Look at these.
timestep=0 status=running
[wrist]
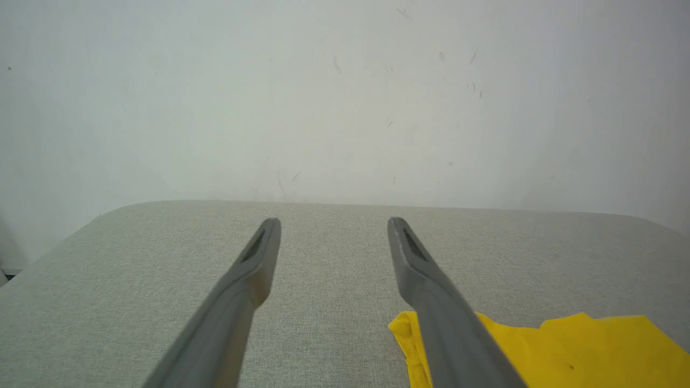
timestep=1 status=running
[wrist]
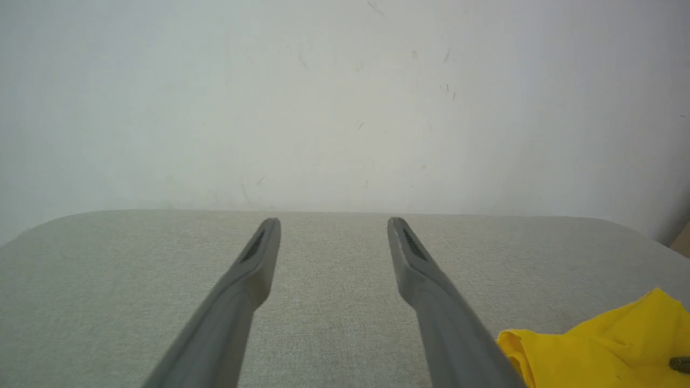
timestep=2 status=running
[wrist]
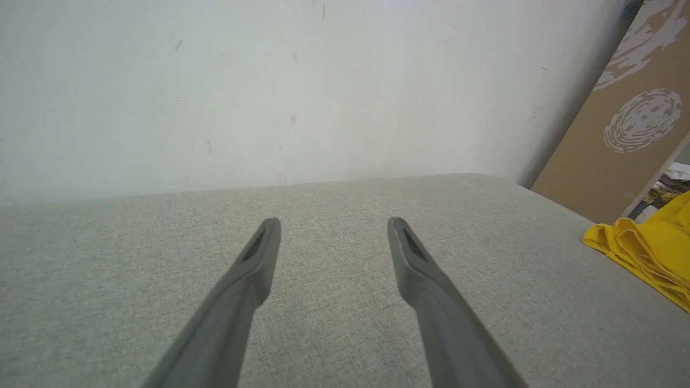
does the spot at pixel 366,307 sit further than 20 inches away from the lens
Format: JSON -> {"estimate": false}
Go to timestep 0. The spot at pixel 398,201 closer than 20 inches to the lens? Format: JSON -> {"estimate": false}
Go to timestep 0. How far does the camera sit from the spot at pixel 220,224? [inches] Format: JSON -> {"estimate_in": 15.4}
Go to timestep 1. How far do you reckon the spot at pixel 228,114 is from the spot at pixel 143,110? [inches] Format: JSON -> {"estimate_in": 5.8}
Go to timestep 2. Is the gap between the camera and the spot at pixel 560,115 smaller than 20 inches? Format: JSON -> {"estimate": false}
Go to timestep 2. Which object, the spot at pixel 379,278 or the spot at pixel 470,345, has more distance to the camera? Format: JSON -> {"estimate": "spot at pixel 379,278"}
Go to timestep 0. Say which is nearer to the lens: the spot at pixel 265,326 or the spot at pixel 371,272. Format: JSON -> {"estimate": "spot at pixel 265,326"}
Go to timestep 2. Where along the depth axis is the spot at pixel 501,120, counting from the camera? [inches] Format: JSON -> {"estimate_in": 27.1}
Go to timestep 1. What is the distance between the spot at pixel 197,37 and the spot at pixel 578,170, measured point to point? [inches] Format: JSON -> {"estimate_in": 34.3}
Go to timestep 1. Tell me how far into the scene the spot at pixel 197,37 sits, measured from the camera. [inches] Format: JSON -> {"estimate_in": 16.5}
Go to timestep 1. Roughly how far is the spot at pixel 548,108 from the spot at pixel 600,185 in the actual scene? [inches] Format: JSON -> {"estimate_in": 12.4}
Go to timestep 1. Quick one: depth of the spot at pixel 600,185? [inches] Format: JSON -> {"estimate_in": 26.6}
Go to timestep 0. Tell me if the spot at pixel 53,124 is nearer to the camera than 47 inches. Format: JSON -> {"estimate": true}
